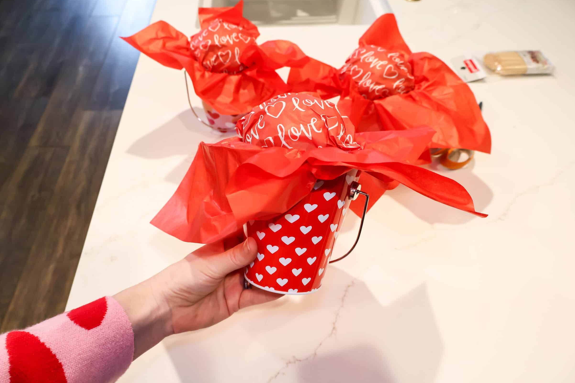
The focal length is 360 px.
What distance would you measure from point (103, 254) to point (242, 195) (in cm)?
30

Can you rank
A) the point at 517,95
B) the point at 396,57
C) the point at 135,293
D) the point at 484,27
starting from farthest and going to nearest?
the point at 484,27 → the point at 517,95 → the point at 396,57 → the point at 135,293

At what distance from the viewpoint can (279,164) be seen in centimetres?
34

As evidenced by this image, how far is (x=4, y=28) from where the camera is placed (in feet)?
6.01

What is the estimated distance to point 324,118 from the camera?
1.19 feet

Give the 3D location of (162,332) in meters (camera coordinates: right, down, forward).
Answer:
(-0.16, 0.18, 0.45)

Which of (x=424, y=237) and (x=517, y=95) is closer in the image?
(x=424, y=237)

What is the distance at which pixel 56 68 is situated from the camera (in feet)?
5.41

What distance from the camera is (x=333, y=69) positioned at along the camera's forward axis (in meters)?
0.59

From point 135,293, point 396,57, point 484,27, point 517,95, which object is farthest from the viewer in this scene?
point 484,27

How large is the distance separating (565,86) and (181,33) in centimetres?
82

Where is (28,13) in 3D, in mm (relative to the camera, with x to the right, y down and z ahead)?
(-1394, -957, 1910)

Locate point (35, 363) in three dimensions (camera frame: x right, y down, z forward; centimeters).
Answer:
(-25, 17, 35)

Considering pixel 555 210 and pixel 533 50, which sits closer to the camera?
pixel 555 210

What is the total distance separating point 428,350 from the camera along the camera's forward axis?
46 centimetres

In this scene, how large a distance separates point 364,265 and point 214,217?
251mm

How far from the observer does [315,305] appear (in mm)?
498

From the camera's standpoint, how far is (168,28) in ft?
1.97

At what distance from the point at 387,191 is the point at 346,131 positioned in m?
0.27

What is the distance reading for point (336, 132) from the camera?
0.36m

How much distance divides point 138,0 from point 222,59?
1819 millimetres

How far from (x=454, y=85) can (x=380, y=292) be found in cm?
34

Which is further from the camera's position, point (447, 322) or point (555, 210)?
point (555, 210)
